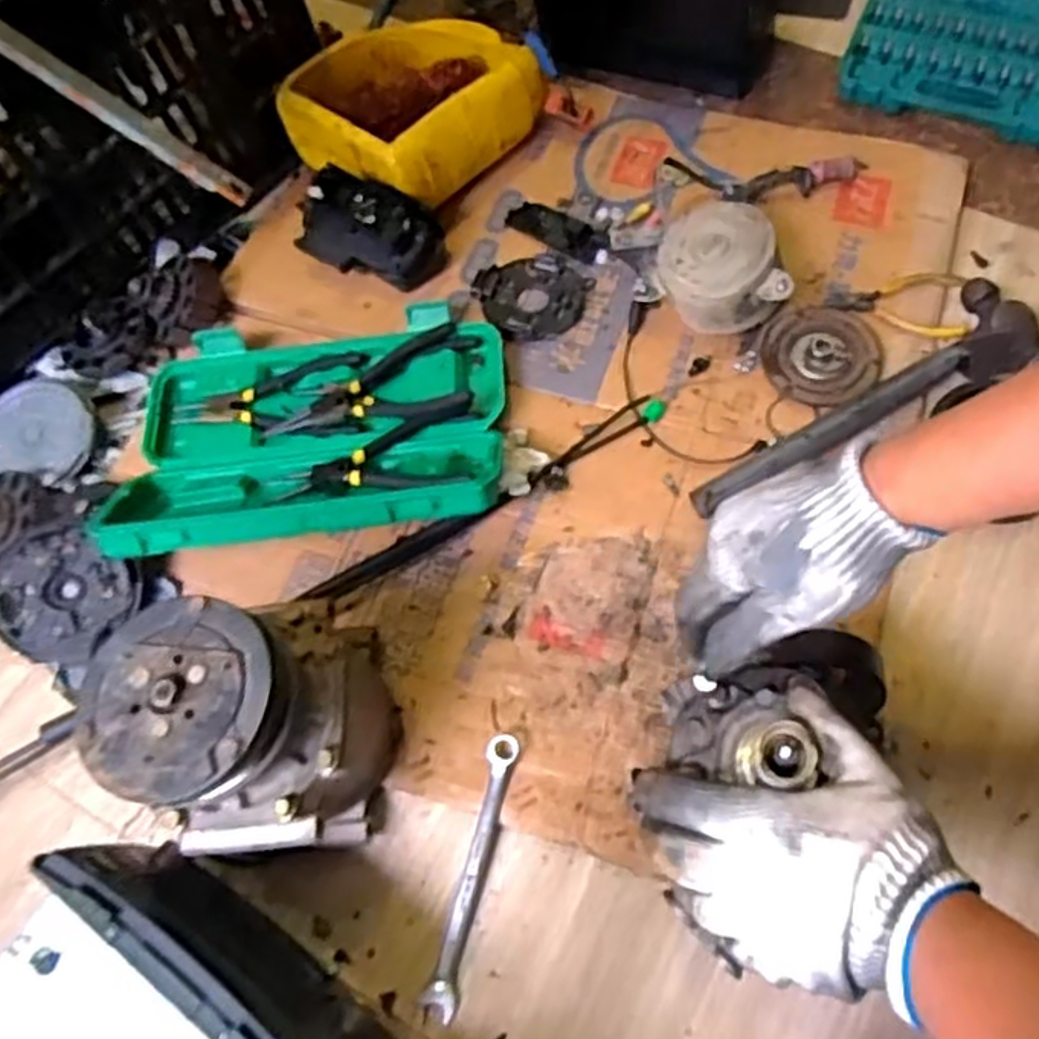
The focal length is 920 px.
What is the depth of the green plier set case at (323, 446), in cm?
72.1
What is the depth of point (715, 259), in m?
0.75
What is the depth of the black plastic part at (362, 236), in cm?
80.9
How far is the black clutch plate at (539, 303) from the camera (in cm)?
81.5
